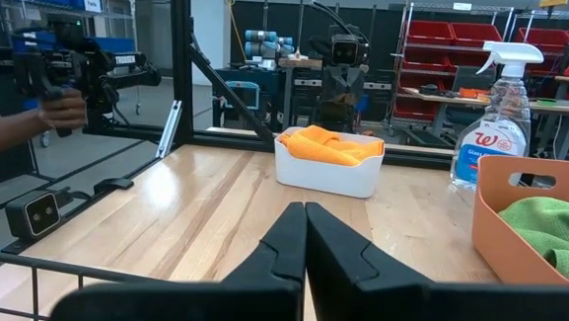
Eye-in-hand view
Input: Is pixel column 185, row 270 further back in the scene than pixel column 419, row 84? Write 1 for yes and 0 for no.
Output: 0
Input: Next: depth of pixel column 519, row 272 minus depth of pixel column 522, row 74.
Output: around -22.9 centimeters
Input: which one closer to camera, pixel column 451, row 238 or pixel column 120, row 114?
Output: pixel column 451, row 238
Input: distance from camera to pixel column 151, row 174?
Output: around 59.8 centimeters
